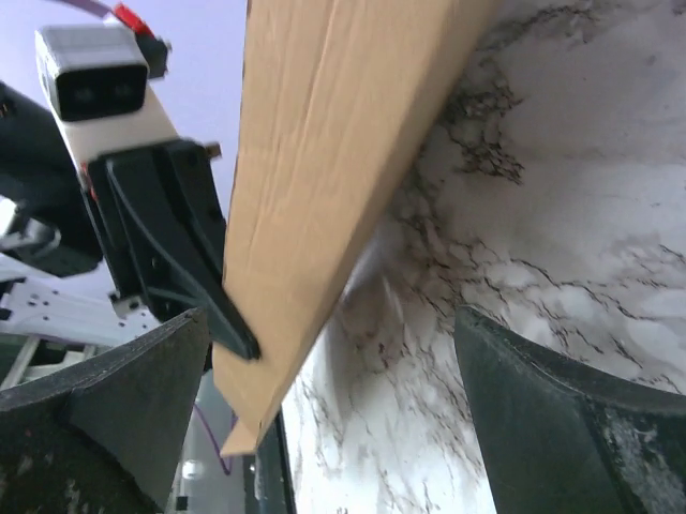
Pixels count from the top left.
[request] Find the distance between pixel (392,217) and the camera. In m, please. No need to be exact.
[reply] 0.38
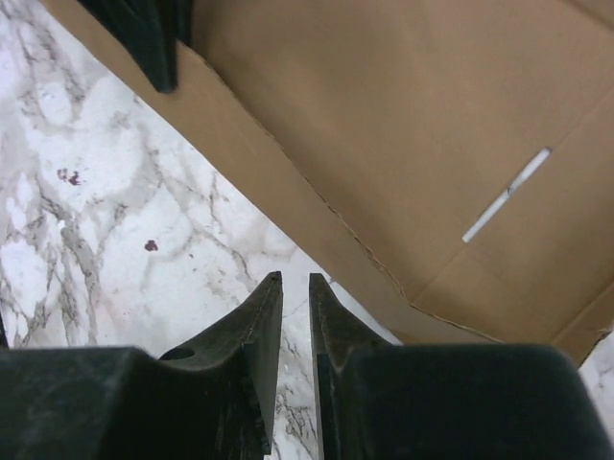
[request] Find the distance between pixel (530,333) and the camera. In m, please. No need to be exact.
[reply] 0.18
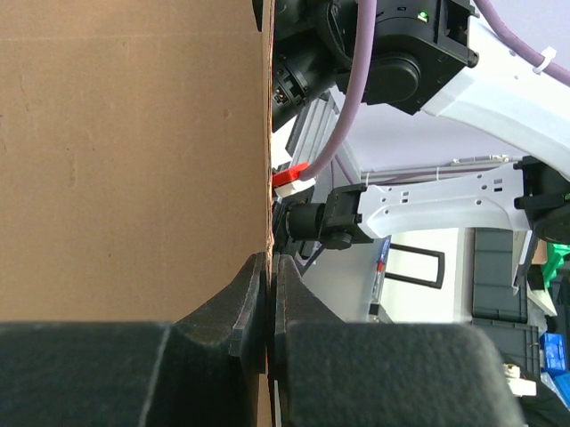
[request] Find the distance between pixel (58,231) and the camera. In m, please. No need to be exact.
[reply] 0.18
